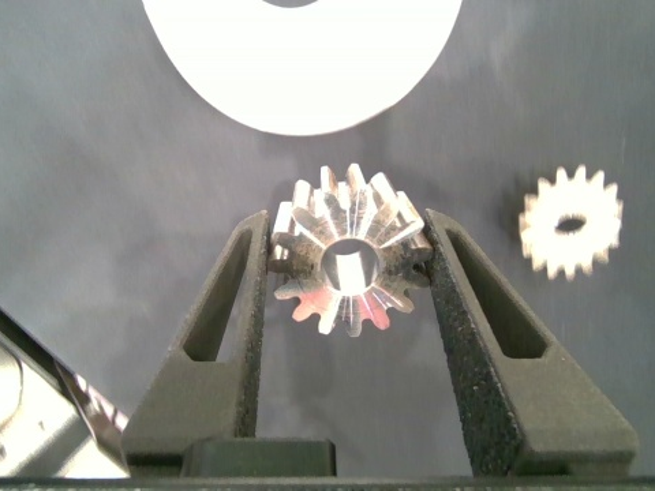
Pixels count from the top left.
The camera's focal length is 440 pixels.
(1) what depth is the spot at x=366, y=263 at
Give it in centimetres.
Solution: 12.3 centimetres.
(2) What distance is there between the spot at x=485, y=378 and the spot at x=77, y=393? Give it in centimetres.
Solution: 35.9 centimetres.
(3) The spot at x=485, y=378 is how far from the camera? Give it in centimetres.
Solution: 7.8 centimetres.
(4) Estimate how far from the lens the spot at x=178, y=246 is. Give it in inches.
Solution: 9.0 inches.
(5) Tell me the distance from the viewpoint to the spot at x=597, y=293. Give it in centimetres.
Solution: 22.5 centimetres.
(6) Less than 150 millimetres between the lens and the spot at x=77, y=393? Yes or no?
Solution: No.
